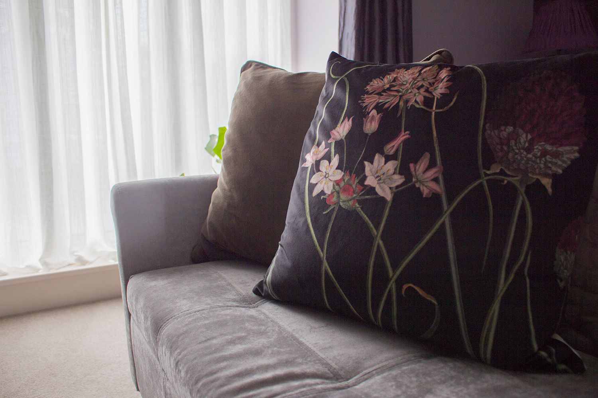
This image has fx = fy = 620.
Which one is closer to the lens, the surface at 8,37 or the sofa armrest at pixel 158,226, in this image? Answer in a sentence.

Of the surface at 8,37 and the sofa armrest at pixel 158,226, the shallower in depth is the sofa armrest at pixel 158,226.

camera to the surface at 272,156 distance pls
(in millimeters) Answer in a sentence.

The camera sees the surface at 272,156 at a depth of 1272 mm.

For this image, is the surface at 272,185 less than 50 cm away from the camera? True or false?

false

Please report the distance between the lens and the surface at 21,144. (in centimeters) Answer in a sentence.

The depth of the surface at 21,144 is 191.3 cm.

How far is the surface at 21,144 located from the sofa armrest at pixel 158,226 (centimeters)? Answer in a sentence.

The segment joining the surface at 21,144 and the sofa armrest at pixel 158,226 has a length of 79.0 cm.

